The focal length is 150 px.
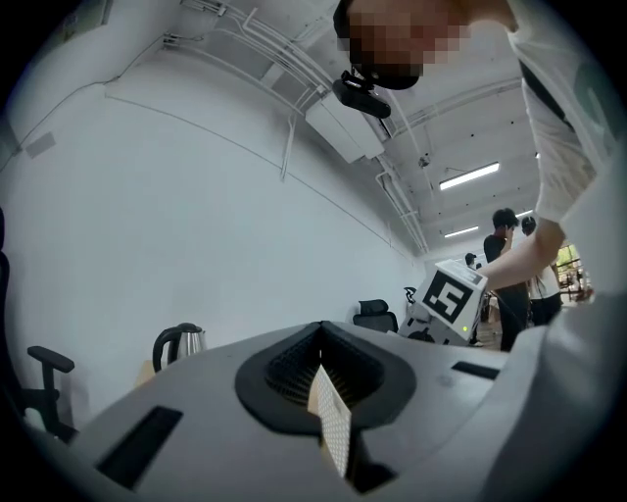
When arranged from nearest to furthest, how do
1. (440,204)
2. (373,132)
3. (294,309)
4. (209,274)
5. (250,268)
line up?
(209,274) < (250,268) < (294,309) < (373,132) < (440,204)

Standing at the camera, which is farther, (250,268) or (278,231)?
(278,231)

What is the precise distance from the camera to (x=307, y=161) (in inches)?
59.61

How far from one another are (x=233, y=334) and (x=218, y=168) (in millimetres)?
1020

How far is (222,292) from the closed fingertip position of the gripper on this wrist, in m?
0.78

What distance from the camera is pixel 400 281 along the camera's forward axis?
3.03 meters

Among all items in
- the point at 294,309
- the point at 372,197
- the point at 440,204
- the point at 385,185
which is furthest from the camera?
the point at 440,204

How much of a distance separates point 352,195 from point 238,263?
75.34 inches

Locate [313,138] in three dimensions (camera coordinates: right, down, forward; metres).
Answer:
(-0.021, -1.544, 1.764)

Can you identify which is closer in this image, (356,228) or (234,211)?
(234,211)

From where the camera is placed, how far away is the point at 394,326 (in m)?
1.35

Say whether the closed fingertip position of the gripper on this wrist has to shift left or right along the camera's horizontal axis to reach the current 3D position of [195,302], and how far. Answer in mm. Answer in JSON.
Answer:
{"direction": "left", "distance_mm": 589}

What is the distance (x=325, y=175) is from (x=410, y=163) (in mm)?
2355

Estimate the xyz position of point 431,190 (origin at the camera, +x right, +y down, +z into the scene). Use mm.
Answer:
(2323, -1191, 2397)

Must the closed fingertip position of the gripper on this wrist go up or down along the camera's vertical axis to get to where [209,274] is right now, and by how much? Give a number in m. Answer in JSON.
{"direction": "down", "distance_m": 0.070}

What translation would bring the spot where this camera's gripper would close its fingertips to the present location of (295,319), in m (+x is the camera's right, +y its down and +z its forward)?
(-0.148, 0.430, 0.861)

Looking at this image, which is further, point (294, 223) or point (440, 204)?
point (440, 204)

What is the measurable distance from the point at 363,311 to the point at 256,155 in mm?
1734

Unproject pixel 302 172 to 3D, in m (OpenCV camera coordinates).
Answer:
(-0.136, -0.798, 1.404)

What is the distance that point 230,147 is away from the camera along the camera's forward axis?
0.88 meters

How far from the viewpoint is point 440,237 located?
198.41 inches

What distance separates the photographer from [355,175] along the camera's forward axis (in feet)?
8.16

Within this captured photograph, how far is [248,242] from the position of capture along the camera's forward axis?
86.1cm

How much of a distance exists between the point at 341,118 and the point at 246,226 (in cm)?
156.5

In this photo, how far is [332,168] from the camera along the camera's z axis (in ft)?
6.27

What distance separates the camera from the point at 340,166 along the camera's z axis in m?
2.12

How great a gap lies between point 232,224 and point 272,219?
0.30 m
